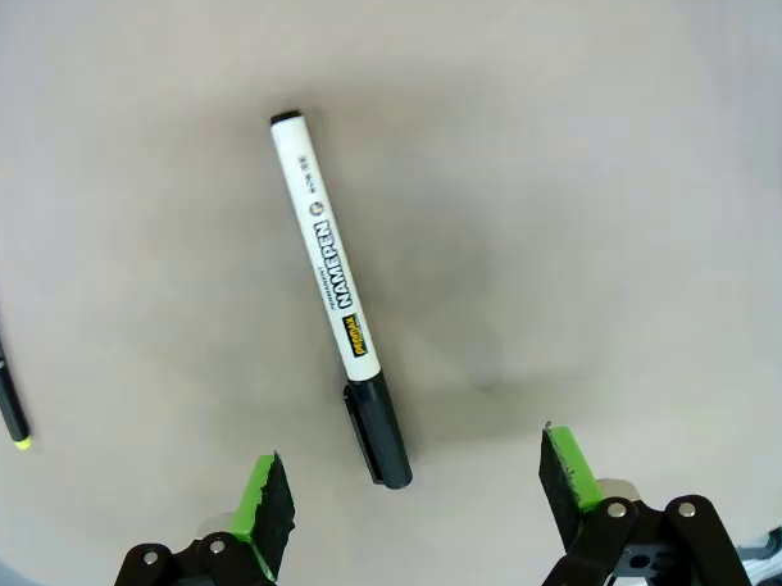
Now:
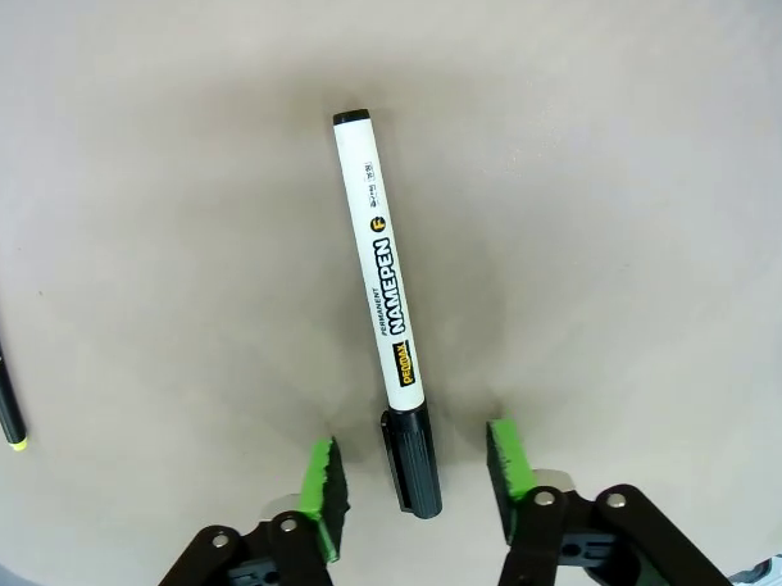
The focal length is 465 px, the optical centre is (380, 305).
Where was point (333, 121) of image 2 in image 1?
[271, 123]
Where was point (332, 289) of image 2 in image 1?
[284, 271]
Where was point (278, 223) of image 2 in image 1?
[232, 217]
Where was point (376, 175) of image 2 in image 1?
[311, 165]
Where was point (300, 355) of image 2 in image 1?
[263, 335]
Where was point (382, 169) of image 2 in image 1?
[319, 161]
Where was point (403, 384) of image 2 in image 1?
[356, 354]
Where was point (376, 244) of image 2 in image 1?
[316, 226]
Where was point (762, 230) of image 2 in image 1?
[702, 183]
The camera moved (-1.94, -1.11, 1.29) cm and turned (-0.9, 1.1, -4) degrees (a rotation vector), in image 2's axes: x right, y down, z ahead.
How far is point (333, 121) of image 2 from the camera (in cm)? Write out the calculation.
Same point in image 1: (271, 123)
Lens distortion: too large to triangulate
Depth by eye ≈ 11.8 cm
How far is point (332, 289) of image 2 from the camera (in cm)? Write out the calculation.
Same point in image 1: (284, 271)
Lens distortion: small
Without the rotation = (284, 271) rotated by (0.9, -1.1, 4) degrees = (277, 257)
Parallax in x = 277 - 332 = -55 px
Pixels from centre = 277 - 380 = -103 px
Depth = (focal length * move right - pixels from centre * move ahead) / parallax = (465 * (-1.94) - (-103) * 1.29) / (-55) = (-902.1 - (-132.87)) / (-55) = -769.23 / (-55) = 14.0 cm
